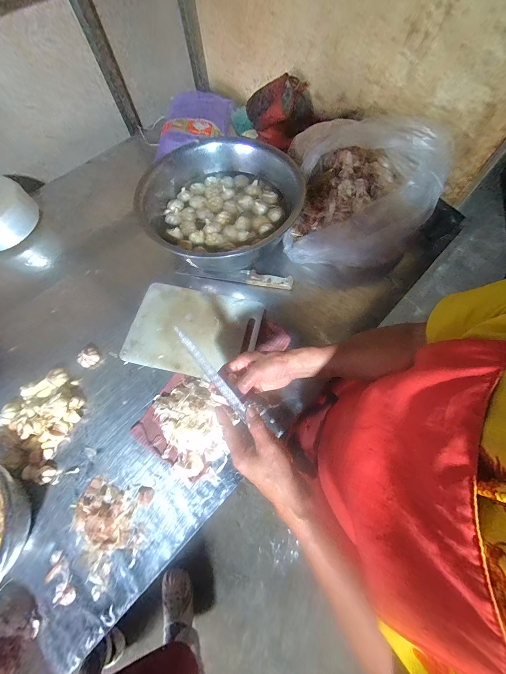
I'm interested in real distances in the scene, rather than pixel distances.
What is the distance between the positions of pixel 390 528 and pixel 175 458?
459 mm

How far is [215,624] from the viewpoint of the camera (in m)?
1.05

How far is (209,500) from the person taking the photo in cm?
54.8

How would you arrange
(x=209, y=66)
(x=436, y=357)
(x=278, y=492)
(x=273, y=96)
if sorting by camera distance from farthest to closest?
1. (x=209, y=66)
2. (x=273, y=96)
3. (x=278, y=492)
4. (x=436, y=357)

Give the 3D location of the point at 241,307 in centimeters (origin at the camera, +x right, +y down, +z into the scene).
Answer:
(-3.0, -8.5, 68.6)

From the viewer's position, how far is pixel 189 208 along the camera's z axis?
745 millimetres

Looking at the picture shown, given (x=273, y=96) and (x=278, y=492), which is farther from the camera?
(x=273, y=96)

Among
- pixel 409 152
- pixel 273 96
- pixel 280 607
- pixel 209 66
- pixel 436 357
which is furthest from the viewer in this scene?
pixel 280 607

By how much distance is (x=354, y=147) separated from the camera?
65.9 cm

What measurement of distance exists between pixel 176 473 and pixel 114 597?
22.7 cm

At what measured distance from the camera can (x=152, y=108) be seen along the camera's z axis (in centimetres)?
111.7

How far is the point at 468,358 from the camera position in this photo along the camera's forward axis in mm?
218

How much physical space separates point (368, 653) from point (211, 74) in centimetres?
167.9

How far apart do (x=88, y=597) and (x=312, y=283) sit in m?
0.88

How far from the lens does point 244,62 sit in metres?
0.88

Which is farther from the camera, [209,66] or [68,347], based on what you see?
[209,66]

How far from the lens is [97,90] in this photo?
90.3 centimetres

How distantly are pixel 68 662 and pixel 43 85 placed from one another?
1.52 m

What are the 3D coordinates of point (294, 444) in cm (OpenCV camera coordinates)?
(9.5, 23.8, 56.7)

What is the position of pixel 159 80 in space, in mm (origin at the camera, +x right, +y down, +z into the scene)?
(-400, -1113, 1045)

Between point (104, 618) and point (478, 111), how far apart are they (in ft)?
4.57

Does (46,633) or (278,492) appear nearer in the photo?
(278,492)

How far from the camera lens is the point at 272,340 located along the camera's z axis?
26.14 inches
